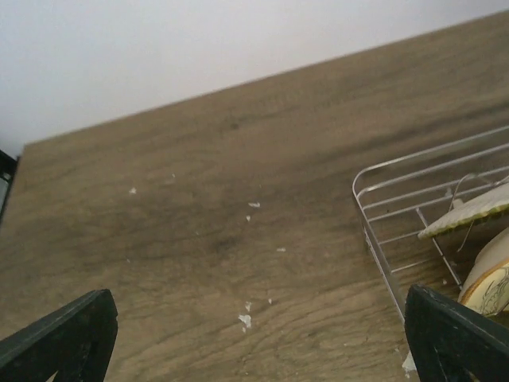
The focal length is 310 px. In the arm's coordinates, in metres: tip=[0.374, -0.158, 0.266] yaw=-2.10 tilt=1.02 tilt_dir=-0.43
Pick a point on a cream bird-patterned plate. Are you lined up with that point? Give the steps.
Cream bird-patterned plate: pixel (490, 204)
Spot straight below the gripper: (303, 366)
Gap right in the image ≈ 0.137 m
Gap up in the image ≈ 0.080 m
Image right, in the arm's axes = (cos(yaw), sin(yaw)) = (cos(-2.10), sin(-2.10)) = (-0.505, -0.863)
Image up, in the arm's axes = (-sin(yaw), cos(yaw)) = (0.863, -0.505)
Move = gap right × image right + gap up × image up = 0.137 × (-0.505, -0.863) + 0.080 × (0.863, -0.505) = (0.000, -0.159) m
Target = tip + move = (0.374, -0.158) + (0.000, -0.159) = (0.374, -0.317) m
Length of the move = √(0.000² + (-0.159)²) = 0.159 m
Lined up (within 0.02 m)? 0.159 ≥ 0.02, so no
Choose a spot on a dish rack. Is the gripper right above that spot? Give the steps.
Dish rack: pixel (403, 192)
Spot straight below the gripper: (303, 366)
Gap right in the image ≈ 0.136 m
Gap up in the image ≈ 0.181 m
Image right, in the arm's axes = (cos(yaw), sin(yaw)) = (cos(-2.10), sin(-2.10)) = (-0.505, -0.863)
Image up, in the arm's axes = (-sin(yaw), cos(yaw)) = (0.863, -0.505)
Move = gap right × image right + gap up × image up = 0.136 × (-0.505, -0.863) + 0.181 × (0.863, -0.505) = (0.088, -0.209) m
Target = tip + move = (0.374, -0.158) + (0.088, -0.209) = (0.462, -0.367) m
Length of the move = √(0.088² + (-0.209)²) = 0.227 m
Lined up (within 0.02 m)? 0.227 ≥ 0.02, so no
